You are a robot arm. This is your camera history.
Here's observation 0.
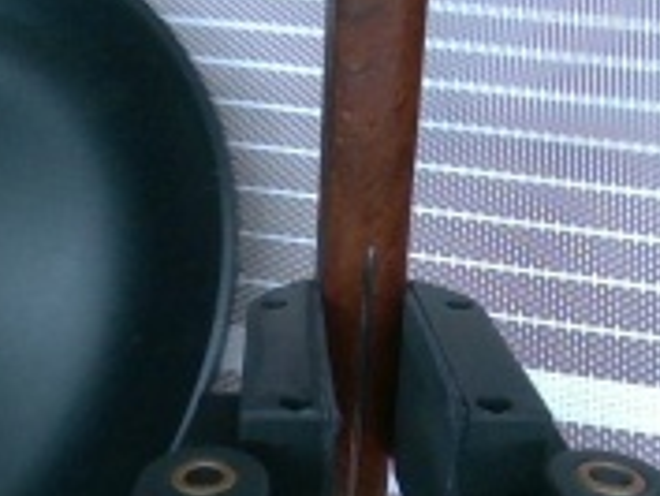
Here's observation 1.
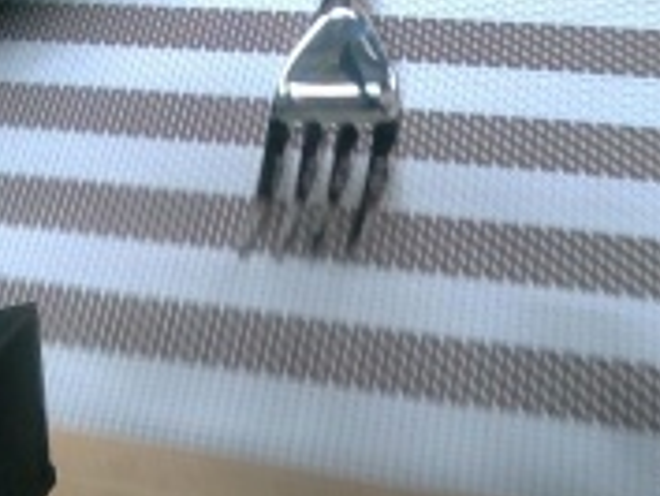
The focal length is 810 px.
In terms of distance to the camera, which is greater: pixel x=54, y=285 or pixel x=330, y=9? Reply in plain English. Pixel x=330, y=9, by depth.
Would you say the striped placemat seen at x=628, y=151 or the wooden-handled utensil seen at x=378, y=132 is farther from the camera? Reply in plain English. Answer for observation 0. The striped placemat is the more distant one.
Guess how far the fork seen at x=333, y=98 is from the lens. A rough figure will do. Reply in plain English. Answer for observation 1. The camera is 16 centimetres from the fork seen at x=333, y=98.
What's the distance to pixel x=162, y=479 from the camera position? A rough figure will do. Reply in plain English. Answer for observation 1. Roughly 13 centimetres.
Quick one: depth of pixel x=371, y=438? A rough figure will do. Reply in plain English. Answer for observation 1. I'd say 13 centimetres.
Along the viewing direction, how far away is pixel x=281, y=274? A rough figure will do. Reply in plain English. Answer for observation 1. Looks like 14 centimetres.
